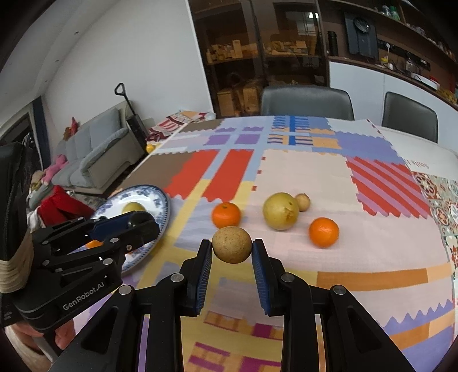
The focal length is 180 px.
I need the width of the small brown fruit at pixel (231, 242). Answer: 2.6 centimetres
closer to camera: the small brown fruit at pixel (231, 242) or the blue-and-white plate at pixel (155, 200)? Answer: The small brown fruit
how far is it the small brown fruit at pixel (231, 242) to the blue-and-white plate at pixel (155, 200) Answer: 25.6 centimetres
